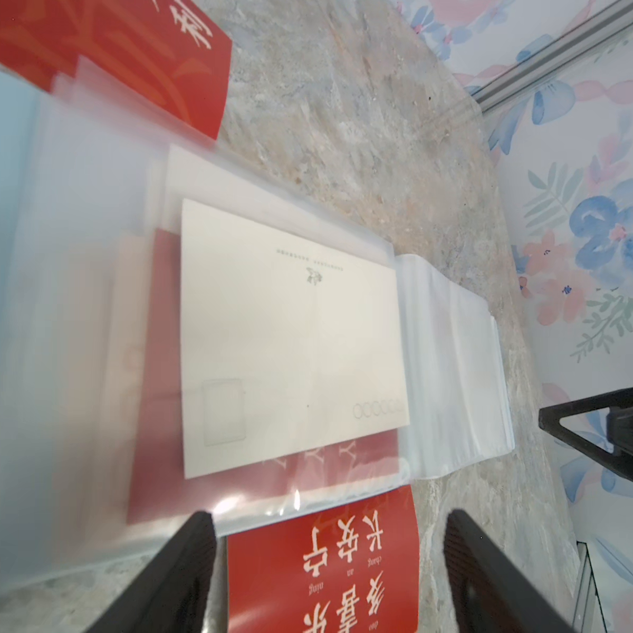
sideways and vertical correction to aim the gripper at the white-backed card @ x=291, y=333? In cm, please. Digits only. Positive means left and down.
(+1.8, -1.1)
I need to point straight at the red card @ x=326, y=570. How much left/right, how much up/down? In cm, please. Digits only. Positive means left and down.
(+0.3, +9.1)
how far ahead of the gripper tips is the white-backed card @ x=291, y=333 along its axis
In cm, please. Digits only.
7.9
how much further forward from the fingertips to the red card @ x=326, y=570
In cm, please. Digits only.
4.1
